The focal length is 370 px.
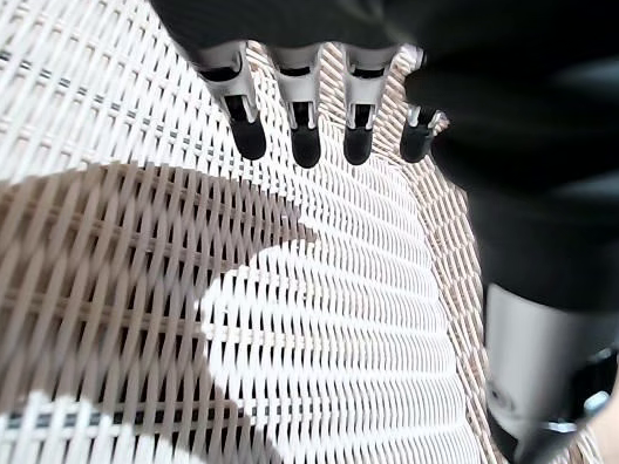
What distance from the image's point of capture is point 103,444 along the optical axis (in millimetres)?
106

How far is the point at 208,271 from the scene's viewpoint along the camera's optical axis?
0.528 feet

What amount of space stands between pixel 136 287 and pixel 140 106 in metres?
0.086

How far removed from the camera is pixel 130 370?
0.394ft

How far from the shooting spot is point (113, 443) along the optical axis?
10.8 cm

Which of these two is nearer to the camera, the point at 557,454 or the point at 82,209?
the point at 557,454

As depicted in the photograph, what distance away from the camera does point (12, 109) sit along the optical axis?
0.435 feet

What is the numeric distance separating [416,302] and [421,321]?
0.014 metres

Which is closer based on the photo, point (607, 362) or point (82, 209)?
point (607, 362)

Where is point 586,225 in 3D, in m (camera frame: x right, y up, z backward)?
(0.037, 0.001, -0.049)

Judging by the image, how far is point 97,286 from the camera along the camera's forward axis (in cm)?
12.5

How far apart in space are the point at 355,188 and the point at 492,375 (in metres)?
0.212

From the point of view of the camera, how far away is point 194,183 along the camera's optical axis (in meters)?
0.176

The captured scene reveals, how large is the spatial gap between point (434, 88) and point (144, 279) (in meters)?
0.121

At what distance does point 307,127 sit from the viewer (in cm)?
15.1

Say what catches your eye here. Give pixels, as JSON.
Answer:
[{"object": "bare woven weave", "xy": [106, 192]}]

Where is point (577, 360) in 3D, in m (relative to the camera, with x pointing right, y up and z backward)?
(0.045, -0.022, -0.060)

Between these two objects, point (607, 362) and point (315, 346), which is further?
point (315, 346)
